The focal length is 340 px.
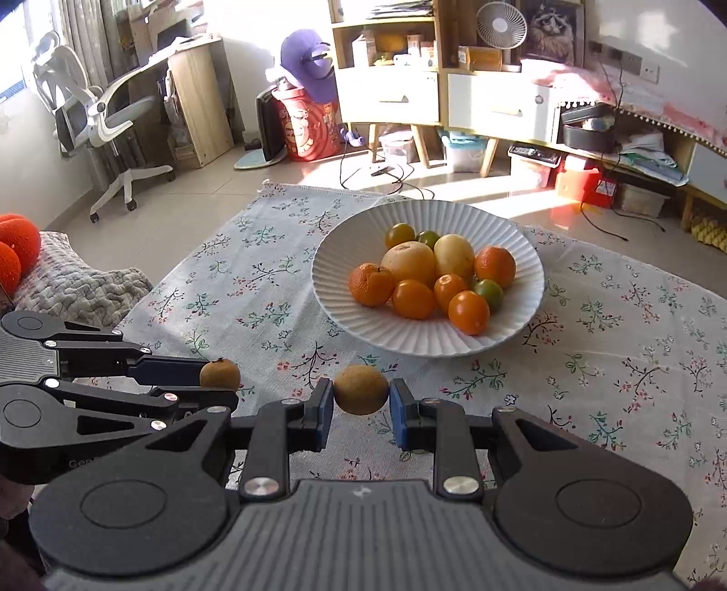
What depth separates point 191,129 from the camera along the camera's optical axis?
1445 mm

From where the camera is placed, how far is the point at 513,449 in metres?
0.066

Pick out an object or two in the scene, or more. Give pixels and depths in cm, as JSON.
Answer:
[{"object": "smooth fruit", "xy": [361, 389], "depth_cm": 13.8}]

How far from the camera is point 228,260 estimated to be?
15.41 inches

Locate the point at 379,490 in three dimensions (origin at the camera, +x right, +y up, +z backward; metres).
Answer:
(0.003, -0.032, -0.054)

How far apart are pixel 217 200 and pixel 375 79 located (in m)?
0.800

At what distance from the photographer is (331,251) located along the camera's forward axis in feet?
1.064

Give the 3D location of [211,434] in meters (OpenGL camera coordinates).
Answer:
(-0.037, -0.031, -0.075)

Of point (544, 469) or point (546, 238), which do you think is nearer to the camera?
point (544, 469)

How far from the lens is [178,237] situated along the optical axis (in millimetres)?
1139

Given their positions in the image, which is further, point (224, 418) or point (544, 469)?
point (224, 418)

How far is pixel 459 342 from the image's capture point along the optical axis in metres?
0.239

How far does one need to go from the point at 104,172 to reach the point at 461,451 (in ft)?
7.939

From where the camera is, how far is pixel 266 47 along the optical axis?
126.6cm

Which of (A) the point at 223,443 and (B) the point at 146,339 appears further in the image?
(B) the point at 146,339

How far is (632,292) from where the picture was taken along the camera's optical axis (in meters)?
0.289

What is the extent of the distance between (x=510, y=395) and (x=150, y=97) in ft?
6.547

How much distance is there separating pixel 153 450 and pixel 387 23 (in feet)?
4.415
